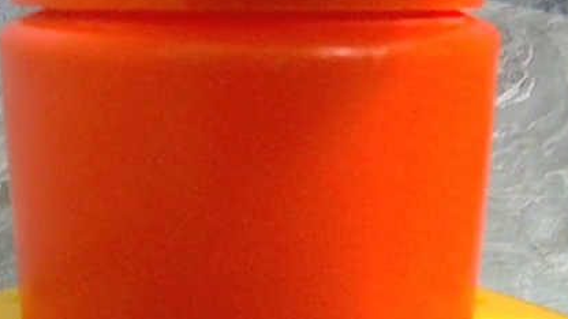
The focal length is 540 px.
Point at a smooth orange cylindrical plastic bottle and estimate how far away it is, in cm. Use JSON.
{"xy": [250, 92], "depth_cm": 4.2}
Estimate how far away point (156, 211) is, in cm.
4.5
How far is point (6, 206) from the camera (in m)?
0.394
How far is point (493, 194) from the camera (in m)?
0.381
